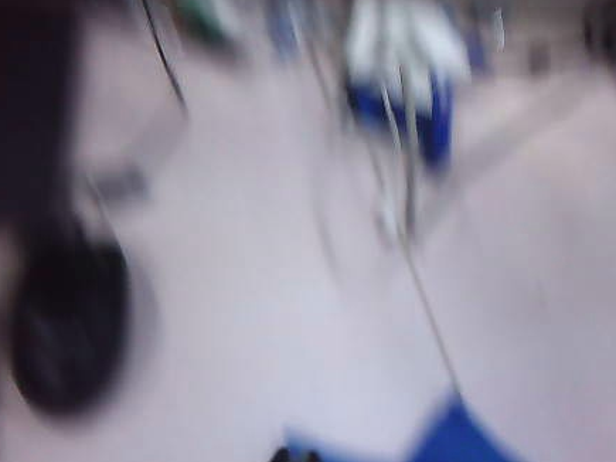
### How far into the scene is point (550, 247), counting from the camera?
500 millimetres

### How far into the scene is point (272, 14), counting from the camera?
562 millimetres

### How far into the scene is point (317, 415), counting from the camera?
383 millimetres

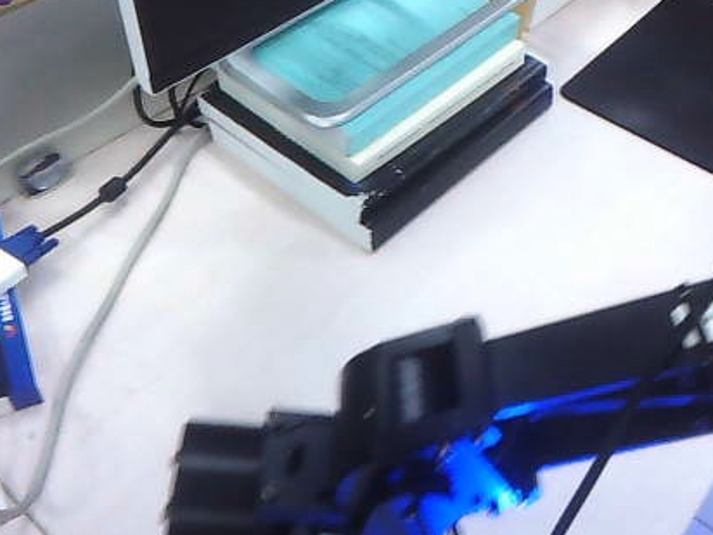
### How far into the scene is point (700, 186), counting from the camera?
759 millimetres

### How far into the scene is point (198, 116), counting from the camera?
773 millimetres

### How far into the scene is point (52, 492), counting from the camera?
549 millimetres

